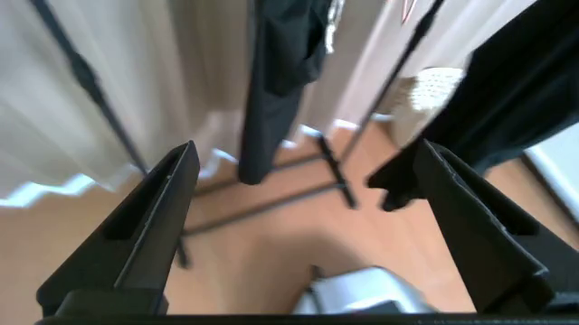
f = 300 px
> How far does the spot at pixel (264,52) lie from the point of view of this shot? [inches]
15.7 in
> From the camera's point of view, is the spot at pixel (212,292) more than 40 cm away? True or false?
True
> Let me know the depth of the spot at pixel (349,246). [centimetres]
125.9 cm
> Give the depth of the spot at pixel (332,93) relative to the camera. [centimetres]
121.3 cm
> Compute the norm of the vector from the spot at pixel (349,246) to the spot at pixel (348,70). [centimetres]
71.6 cm
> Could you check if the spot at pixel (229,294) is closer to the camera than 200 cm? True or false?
True
